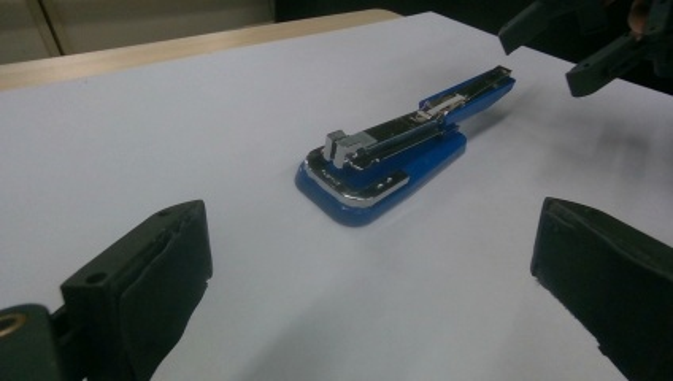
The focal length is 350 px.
**Question:** The spot at (643,137) and the spot at (54,35): which one is nearer to the camera?
**Answer:** The spot at (643,137)

**Question:** The spot at (2,165) and the spot at (326,118): which one is nearer to the camera?
**Answer:** The spot at (2,165)

**Question:** The spot at (345,243) and the spot at (499,175): which one is nearer to the camera?
**Answer:** The spot at (345,243)

**Question:** What's the z-distance of the spot at (72,35) from the camera, in meters?
**Answer:** About 1.048 metres

